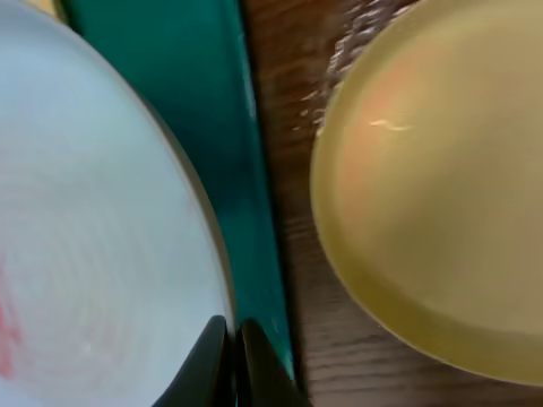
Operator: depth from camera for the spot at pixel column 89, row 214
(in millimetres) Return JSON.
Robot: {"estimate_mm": 117}
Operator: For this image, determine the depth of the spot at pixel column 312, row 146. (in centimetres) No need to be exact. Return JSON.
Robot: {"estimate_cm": 21}
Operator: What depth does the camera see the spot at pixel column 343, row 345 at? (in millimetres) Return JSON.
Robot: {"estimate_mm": 222}
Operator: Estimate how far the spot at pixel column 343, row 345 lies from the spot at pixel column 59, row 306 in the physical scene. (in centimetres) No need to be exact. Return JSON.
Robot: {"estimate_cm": 16}
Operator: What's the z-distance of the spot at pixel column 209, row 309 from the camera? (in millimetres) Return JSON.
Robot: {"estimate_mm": 106}
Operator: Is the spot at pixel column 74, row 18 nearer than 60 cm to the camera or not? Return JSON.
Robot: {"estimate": true}
